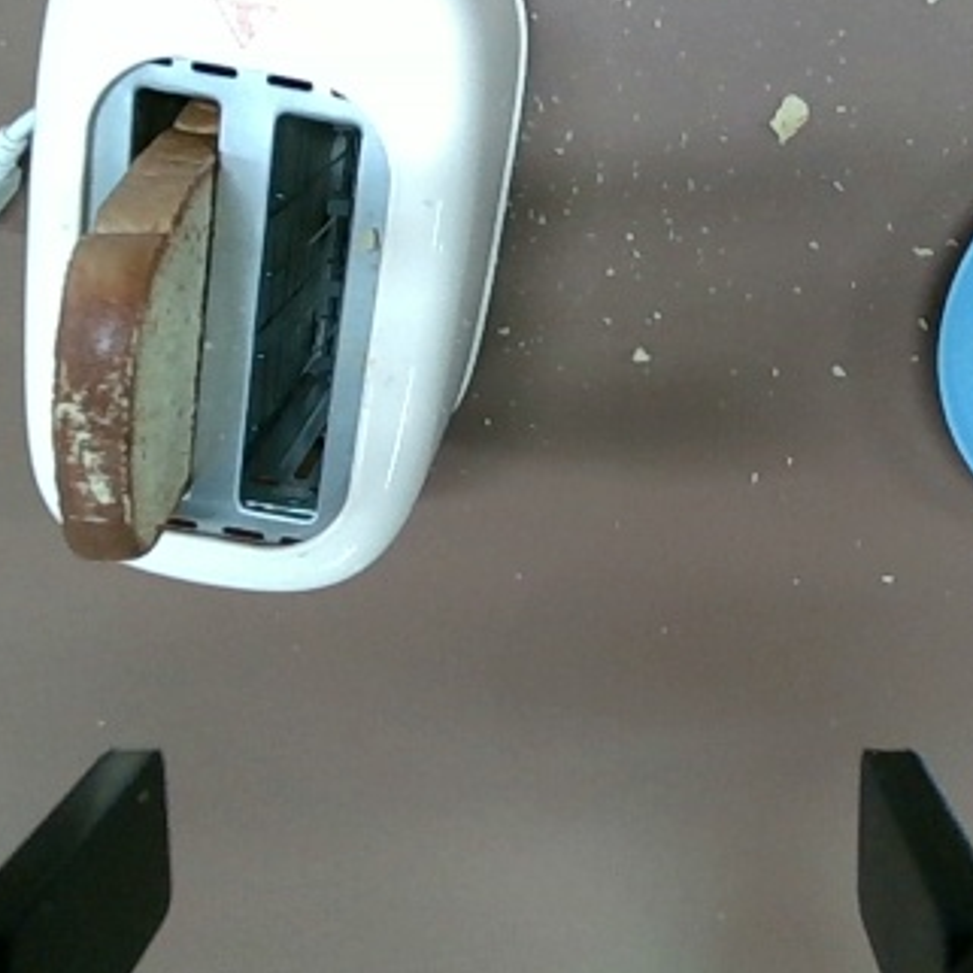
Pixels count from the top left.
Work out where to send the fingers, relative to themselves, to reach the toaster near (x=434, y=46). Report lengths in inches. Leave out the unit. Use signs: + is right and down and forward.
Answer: [-1.4, -5.0, 7.1]
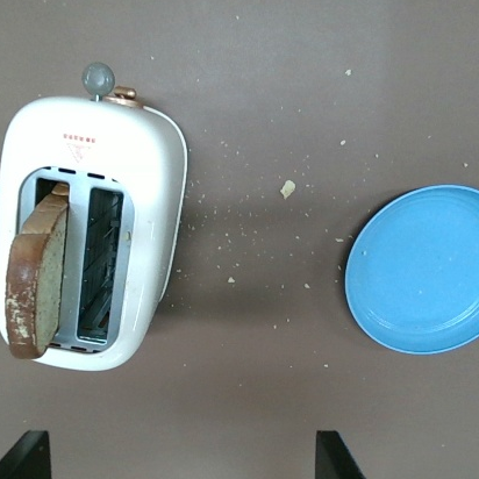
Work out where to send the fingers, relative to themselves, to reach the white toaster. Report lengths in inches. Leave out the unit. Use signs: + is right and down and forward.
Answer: [-1.4, -5.0, 7.1]
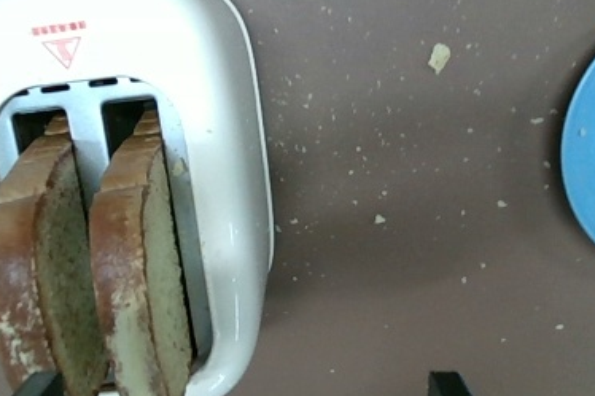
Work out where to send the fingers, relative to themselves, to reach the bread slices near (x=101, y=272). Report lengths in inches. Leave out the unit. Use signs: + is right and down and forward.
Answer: [-2.1, -0.6, 1.9]
